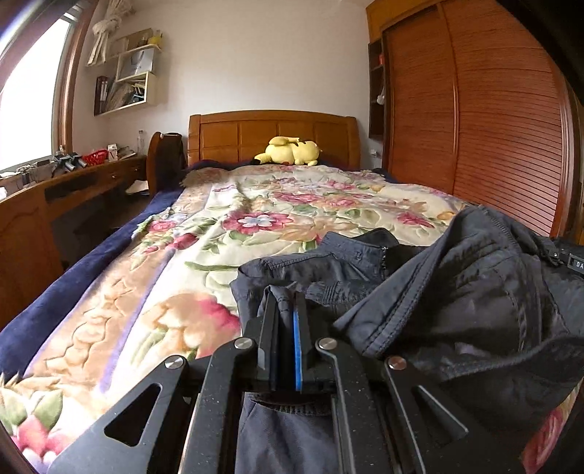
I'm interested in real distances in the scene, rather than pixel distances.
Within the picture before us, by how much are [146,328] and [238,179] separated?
1.117m

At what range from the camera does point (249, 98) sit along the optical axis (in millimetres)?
1521

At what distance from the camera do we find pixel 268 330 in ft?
0.275

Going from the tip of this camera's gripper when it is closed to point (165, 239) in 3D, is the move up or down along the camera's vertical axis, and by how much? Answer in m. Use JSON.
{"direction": "up", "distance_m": 0.050}

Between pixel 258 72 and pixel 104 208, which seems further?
pixel 258 72

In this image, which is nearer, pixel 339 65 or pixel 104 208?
pixel 104 208

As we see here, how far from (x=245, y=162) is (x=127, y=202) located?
2.807 ft

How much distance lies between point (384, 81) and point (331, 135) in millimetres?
686

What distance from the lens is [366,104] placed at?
66.90 inches

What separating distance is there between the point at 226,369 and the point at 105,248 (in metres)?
0.591

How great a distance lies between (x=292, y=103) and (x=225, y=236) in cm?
157.2

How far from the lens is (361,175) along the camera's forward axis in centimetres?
144.4

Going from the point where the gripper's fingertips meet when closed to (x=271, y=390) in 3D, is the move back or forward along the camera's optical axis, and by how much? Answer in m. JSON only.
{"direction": "back", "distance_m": 0.069}

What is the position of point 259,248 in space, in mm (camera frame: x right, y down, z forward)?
(-58, 9, 490)

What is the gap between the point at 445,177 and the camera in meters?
0.993

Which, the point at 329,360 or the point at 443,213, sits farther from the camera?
the point at 443,213

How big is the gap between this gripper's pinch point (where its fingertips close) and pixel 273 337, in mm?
50

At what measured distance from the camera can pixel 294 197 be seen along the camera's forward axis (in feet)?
3.098

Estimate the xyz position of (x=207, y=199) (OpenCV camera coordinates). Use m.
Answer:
(-0.343, -0.198, 0.933)

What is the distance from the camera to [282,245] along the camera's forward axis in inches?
19.89

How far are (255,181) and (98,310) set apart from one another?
111.6 cm

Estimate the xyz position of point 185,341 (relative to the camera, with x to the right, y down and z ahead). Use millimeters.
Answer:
(-128, 123, 248)

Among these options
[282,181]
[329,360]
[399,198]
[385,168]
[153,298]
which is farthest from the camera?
[385,168]

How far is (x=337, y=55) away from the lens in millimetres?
1447

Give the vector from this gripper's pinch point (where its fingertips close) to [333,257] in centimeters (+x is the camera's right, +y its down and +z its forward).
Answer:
(8.5, -1.2, 27.2)

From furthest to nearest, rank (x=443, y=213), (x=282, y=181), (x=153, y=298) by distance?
1. (x=282, y=181)
2. (x=443, y=213)
3. (x=153, y=298)

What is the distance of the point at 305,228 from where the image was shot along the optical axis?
0.601 meters
